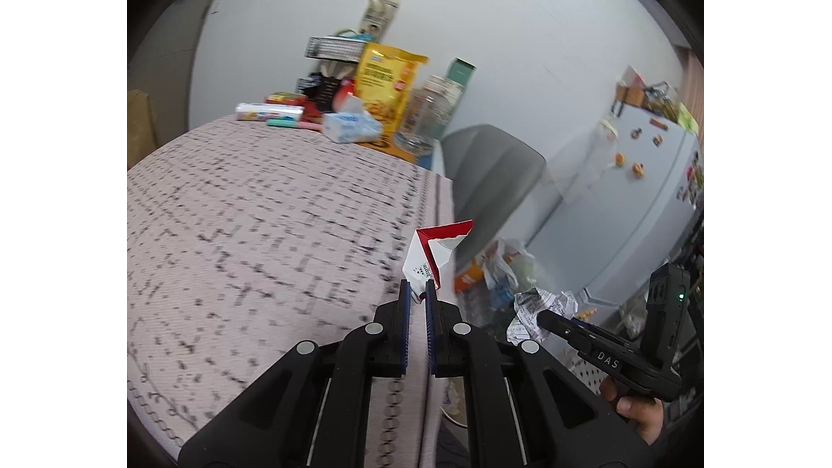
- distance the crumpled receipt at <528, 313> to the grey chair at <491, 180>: 68.6 centimeters
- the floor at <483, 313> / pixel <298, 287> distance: 103.5 centimeters
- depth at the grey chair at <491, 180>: 78.8 centimeters
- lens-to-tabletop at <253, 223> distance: 21.9 centimeters
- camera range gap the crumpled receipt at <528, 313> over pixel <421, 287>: 3.9 centimeters
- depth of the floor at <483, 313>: 104.1 centimeters
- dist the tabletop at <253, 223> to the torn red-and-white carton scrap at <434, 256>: 22.2 centimeters
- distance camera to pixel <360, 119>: 48.9 centimeters
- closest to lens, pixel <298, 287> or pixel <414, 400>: Pixel <414, 400>
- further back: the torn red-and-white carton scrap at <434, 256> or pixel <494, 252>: Pixel <494, 252>
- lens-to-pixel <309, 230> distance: 24.9 centimeters
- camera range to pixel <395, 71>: 55.2 centimeters
